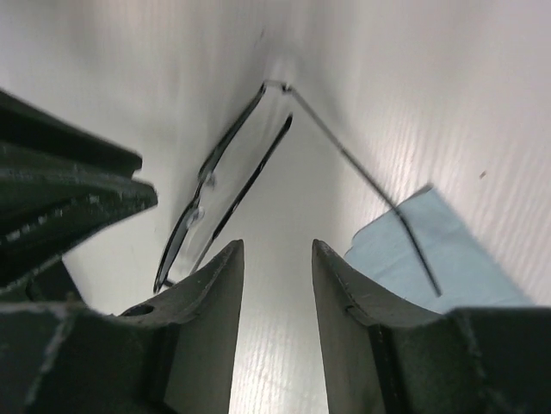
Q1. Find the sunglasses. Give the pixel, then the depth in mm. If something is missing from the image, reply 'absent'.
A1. x=207, y=177, 216mm

